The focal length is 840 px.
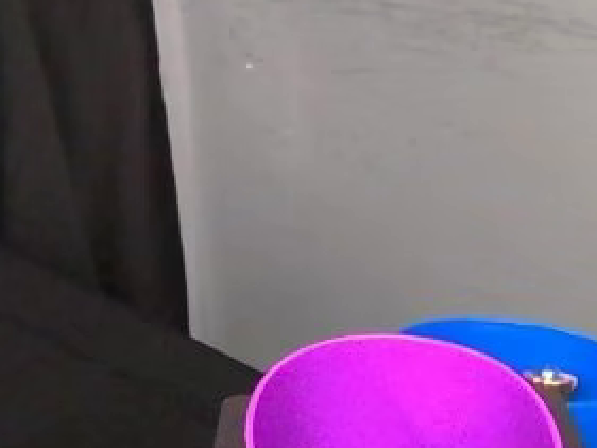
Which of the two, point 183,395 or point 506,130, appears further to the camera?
point 506,130

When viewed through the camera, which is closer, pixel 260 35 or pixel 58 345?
pixel 58 345

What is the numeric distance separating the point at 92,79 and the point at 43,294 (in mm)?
300

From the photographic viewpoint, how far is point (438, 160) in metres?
0.727

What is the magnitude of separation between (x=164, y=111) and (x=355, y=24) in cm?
25.5

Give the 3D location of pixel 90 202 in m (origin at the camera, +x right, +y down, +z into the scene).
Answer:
(-0.219, -0.024, 0.892)

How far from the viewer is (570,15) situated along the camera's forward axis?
0.593m

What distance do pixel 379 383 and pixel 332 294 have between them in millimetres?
728

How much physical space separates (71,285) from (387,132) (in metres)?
0.307

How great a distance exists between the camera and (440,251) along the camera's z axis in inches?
30.28

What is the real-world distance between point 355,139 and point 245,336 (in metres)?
0.349

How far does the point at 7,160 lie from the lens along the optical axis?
33.21 inches

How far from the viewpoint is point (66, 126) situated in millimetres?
857

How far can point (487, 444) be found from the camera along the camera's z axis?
161mm

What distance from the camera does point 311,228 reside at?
87.2cm

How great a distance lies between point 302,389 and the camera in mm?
163

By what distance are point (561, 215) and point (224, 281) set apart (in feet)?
1.508

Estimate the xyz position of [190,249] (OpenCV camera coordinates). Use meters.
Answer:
(-0.129, 0.029, 1.012)

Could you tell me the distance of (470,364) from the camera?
16.0 centimetres

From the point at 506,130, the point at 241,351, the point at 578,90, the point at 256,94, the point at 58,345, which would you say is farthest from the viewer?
the point at 241,351

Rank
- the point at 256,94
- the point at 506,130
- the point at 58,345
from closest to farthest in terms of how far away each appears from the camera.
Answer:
1. the point at 58,345
2. the point at 506,130
3. the point at 256,94

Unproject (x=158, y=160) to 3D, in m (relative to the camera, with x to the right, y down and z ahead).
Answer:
(-0.148, -0.069, 0.893)

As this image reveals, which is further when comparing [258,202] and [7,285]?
[258,202]
